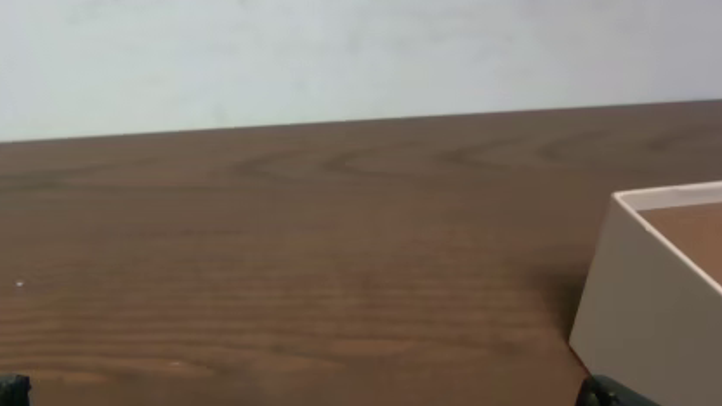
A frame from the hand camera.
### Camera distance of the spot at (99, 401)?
291 mm

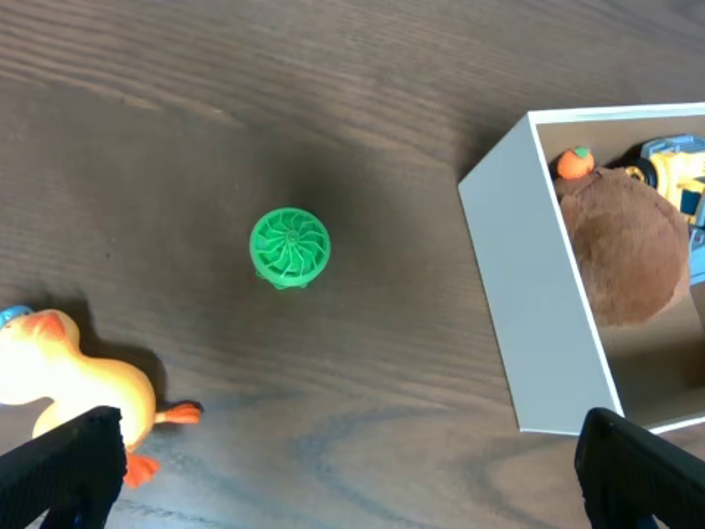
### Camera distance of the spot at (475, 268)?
359 mm

